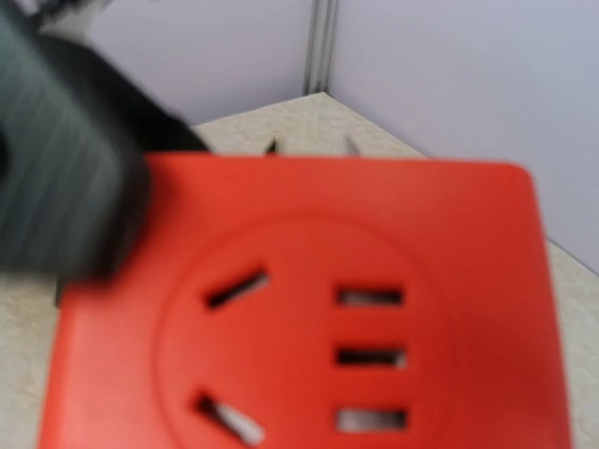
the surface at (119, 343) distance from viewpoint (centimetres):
5
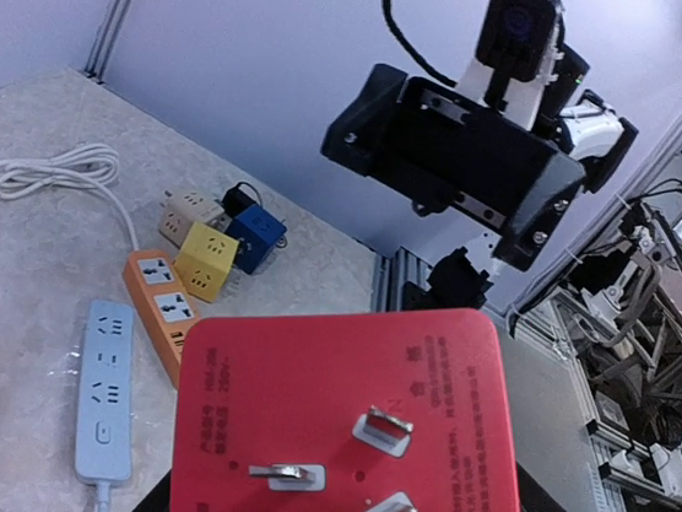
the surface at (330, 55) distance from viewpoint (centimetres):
69
